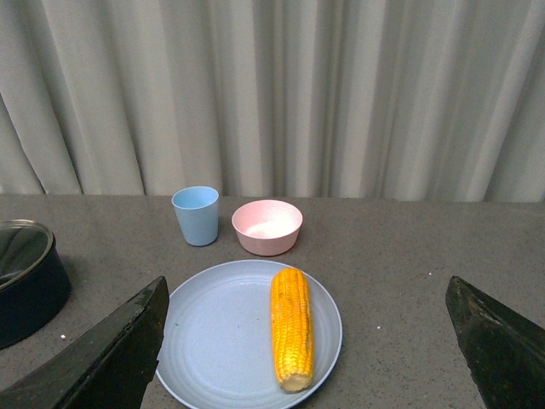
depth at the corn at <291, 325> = 37.3 cm
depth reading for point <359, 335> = 41.7 cm
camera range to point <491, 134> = 63.2 cm
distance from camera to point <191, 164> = 70.1 cm
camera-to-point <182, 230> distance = 57.4 cm
